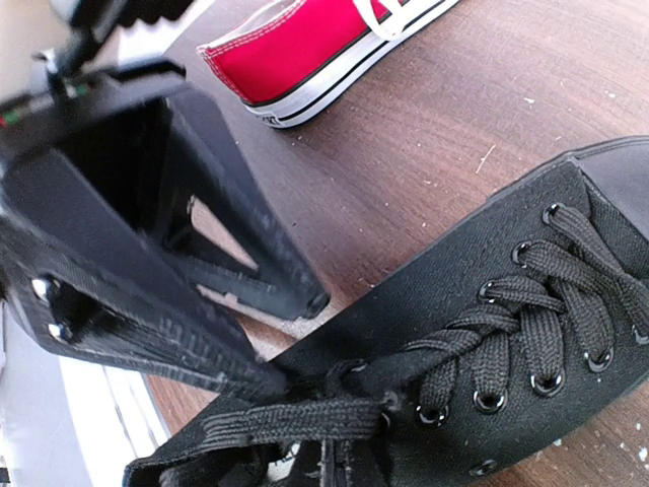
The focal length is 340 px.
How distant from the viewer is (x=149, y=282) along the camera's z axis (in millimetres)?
61

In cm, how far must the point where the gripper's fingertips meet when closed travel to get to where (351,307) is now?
4.4

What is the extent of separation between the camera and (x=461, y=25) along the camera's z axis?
0.183m

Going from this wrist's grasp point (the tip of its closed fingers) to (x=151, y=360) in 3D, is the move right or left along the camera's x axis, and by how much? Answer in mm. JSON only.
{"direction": "left", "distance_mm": 49}

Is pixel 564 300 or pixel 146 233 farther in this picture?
pixel 146 233

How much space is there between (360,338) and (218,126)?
0.267 ft

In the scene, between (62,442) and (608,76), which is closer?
(608,76)

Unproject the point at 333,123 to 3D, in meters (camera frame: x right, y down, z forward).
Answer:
(0.002, -0.072, 0.202)

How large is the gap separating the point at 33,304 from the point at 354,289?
5.09 inches

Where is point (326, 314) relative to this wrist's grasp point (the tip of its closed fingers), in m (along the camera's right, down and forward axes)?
(-0.003, -0.020, 0.069)

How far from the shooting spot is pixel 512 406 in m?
0.073

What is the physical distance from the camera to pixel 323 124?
206 mm

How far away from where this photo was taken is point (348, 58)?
188mm

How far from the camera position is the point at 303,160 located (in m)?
0.203

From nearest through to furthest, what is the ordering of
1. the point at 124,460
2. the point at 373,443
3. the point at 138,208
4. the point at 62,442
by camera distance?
the point at 373,443 < the point at 138,208 < the point at 124,460 < the point at 62,442

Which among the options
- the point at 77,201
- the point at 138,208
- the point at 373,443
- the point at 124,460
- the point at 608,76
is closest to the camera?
the point at 77,201

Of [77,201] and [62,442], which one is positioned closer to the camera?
[77,201]

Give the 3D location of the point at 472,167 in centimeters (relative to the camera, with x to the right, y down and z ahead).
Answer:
(6.8, -3.5, 15.2)

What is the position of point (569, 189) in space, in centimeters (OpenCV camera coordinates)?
(7.7, -1.7, 9.2)

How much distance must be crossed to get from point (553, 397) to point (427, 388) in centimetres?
3.4

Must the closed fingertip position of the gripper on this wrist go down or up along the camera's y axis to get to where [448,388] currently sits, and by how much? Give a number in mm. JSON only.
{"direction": "up", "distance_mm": 17}

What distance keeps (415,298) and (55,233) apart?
0.101 metres

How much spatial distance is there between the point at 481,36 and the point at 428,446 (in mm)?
217

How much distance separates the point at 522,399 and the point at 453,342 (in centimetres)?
2.5

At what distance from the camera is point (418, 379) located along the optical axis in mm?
80

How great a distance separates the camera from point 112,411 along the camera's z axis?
0.699ft

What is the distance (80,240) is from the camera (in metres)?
0.053
